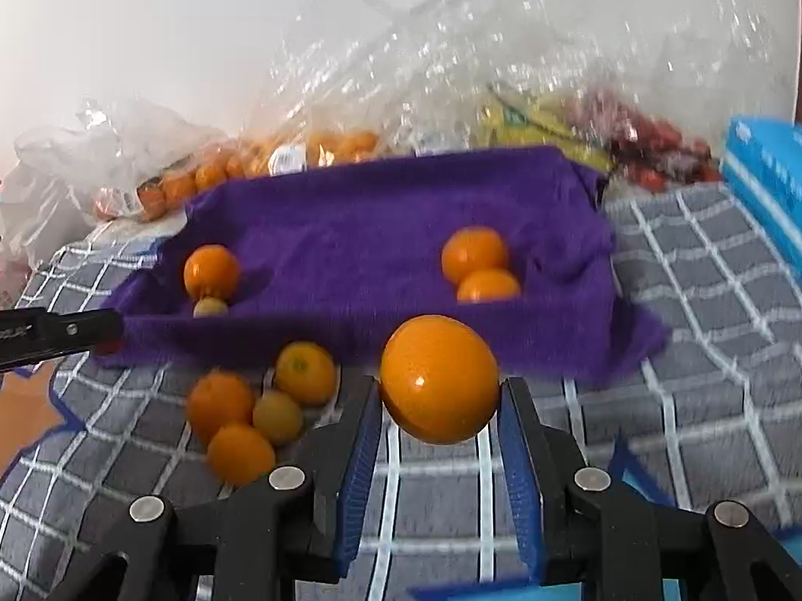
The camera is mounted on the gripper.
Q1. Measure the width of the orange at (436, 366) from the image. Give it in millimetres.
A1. Approximately 30 mm.

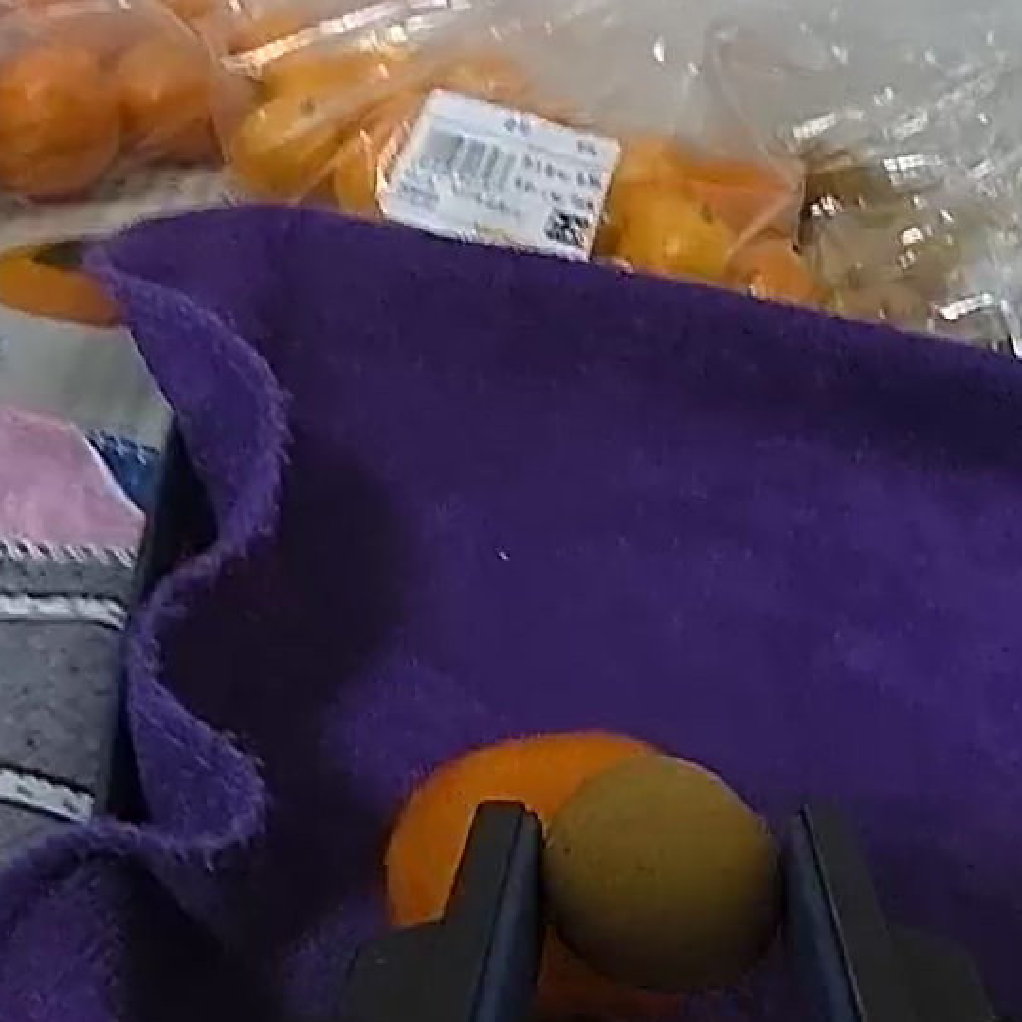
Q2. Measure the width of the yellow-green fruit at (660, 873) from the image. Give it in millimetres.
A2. Approximately 25 mm.

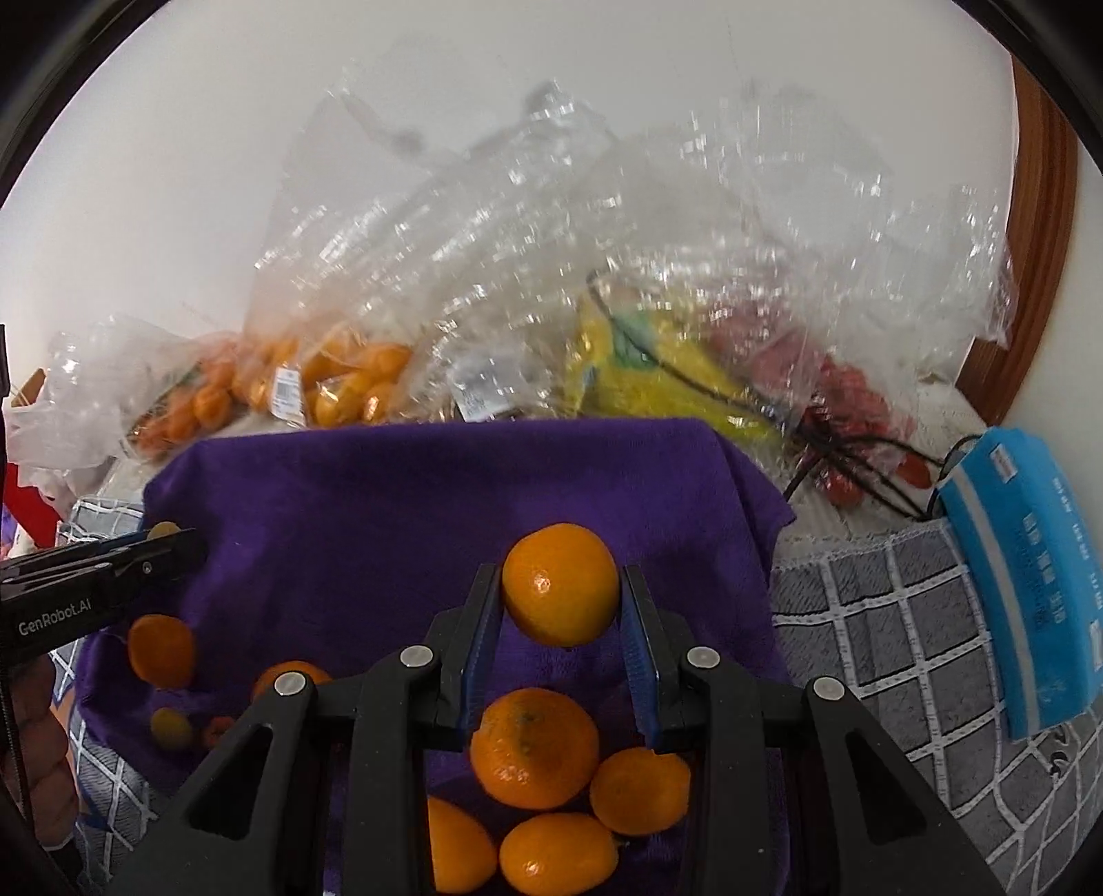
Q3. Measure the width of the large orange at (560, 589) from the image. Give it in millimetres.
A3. Approximately 31 mm.

